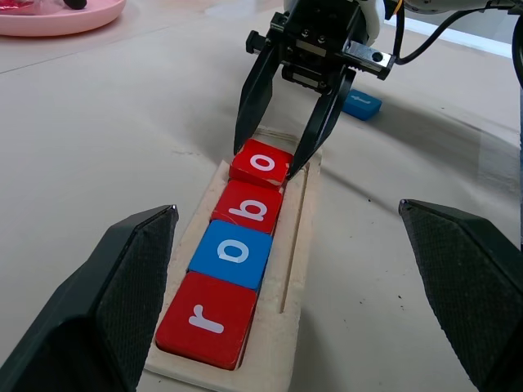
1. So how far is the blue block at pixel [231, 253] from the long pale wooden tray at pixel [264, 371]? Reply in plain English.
Approximately 5.1 cm.
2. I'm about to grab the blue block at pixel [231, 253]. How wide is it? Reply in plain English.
It's about 3.2 cm across.
